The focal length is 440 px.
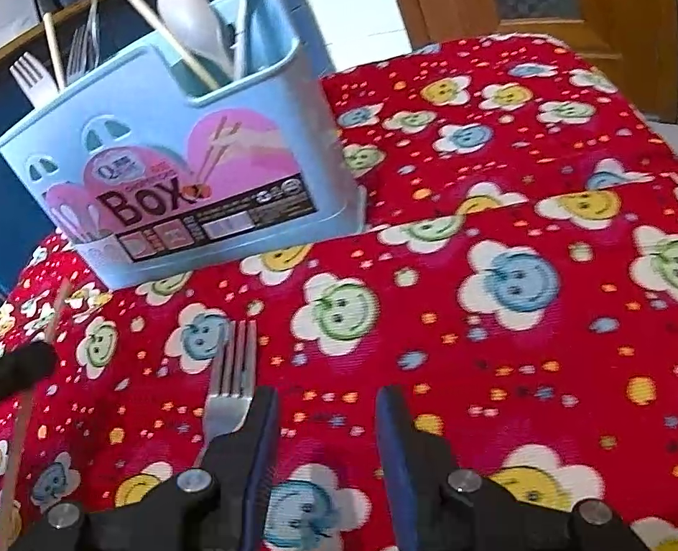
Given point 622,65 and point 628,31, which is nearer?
point 628,31

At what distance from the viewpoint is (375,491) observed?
131mm

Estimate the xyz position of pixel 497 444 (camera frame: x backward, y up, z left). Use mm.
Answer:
(-126, -53, -50)

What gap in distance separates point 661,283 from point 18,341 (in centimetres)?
40.2

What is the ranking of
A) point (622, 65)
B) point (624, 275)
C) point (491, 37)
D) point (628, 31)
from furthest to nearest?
point (622, 65), point (628, 31), point (491, 37), point (624, 275)

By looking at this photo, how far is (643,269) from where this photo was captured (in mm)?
148

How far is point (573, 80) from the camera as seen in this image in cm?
26.8

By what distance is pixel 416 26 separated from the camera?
1.20 m

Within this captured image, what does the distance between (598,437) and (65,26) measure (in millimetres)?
879

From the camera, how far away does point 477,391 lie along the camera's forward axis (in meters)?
0.14

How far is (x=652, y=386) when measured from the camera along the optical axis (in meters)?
0.11

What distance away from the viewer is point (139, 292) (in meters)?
0.24

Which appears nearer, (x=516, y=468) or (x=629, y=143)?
(x=516, y=468)

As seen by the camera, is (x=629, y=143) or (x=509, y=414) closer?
(x=509, y=414)

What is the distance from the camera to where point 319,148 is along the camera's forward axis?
0.20 m

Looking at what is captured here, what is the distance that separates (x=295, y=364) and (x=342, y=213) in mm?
86

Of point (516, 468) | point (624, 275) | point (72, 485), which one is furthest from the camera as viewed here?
point (72, 485)

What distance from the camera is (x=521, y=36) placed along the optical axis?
1.122ft

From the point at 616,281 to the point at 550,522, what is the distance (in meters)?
0.12

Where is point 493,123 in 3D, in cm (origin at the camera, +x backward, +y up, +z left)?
(-27.0, 10.2, -10.4)

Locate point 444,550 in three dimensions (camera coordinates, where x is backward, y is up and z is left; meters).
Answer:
(-0.064, -0.048, -0.019)

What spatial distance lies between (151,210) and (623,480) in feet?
0.78

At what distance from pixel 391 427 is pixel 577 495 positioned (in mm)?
63
